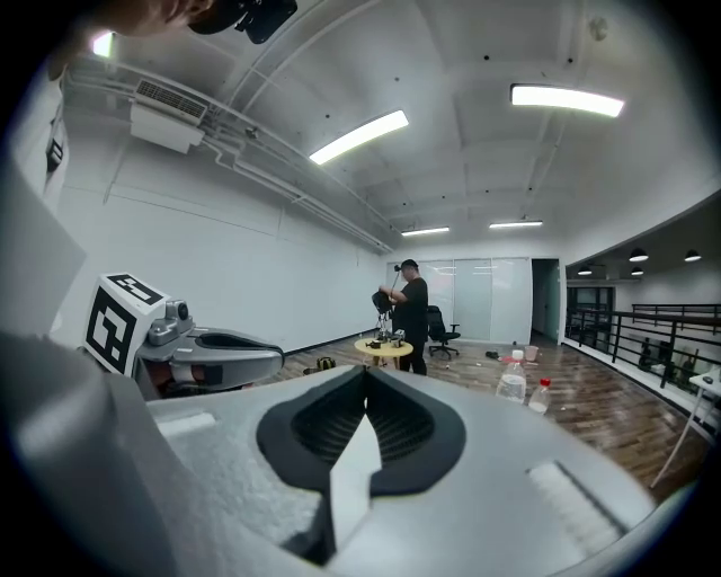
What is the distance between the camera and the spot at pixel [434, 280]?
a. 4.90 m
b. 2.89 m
a.
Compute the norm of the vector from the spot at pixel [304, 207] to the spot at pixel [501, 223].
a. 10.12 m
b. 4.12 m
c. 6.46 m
b.
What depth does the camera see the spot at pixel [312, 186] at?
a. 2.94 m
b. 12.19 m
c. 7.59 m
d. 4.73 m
a.
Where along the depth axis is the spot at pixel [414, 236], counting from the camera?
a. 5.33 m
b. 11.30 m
a.
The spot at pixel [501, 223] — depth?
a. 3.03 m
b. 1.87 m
a.
